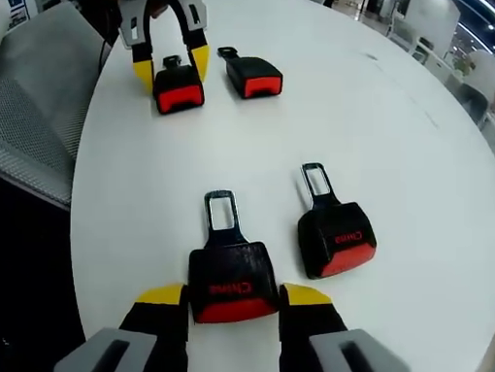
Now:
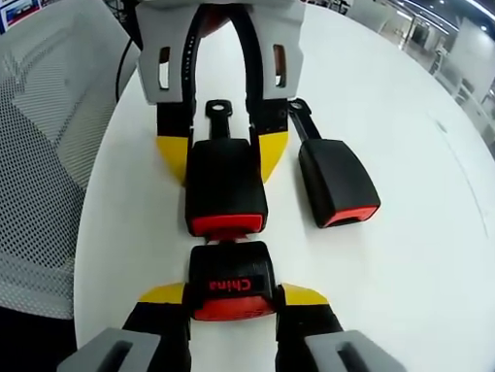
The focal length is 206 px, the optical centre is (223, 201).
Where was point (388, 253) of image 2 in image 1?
[307, 117]
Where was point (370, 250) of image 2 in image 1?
[287, 114]
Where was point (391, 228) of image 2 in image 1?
[307, 105]
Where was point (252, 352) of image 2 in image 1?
[200, 174]
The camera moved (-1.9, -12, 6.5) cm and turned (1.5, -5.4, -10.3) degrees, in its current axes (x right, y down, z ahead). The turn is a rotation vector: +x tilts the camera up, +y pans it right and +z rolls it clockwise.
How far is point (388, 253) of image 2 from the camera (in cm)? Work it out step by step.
In image 1: (307, 117)
Lens distortion: too large to triangulate
Estimated depth ≈ 14.1 cm
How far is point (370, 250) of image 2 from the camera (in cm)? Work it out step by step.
In image 1: (287, 114)
Lens distortion: too large to triangulate
Estimated depth ≈ 14.3 cm
